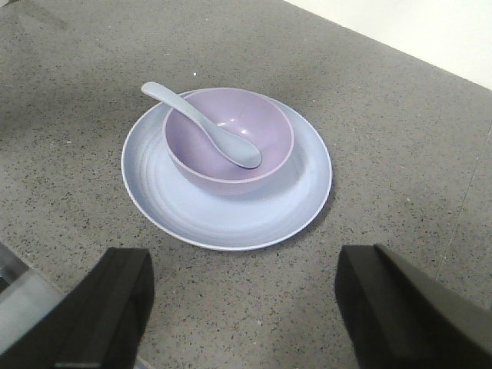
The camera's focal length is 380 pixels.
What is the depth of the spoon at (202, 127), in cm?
40.2
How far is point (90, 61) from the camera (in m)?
0.536
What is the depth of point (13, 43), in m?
0.544
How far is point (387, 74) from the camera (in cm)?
60.3
